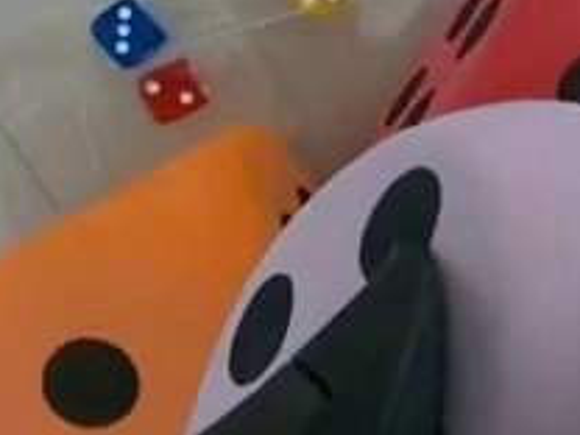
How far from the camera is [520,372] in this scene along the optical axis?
0.089m

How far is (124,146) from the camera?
252mm

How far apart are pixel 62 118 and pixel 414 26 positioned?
9.6 cm

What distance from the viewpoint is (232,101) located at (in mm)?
249

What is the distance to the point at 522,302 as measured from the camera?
9.2cm

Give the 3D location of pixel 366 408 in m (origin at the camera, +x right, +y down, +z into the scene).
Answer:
(0.006, 0.014, 0.069)

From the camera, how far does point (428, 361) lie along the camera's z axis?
0.083 m

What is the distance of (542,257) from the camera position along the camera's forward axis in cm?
9.4

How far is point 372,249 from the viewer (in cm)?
11.3

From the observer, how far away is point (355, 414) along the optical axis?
0.224 feet

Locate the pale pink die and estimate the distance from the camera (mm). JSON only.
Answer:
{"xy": [533, 330], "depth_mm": 91}

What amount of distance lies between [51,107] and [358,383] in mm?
195

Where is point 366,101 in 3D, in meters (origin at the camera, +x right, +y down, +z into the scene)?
(0.021, -0.032, 0.248)

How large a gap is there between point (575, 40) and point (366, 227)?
0.235ft
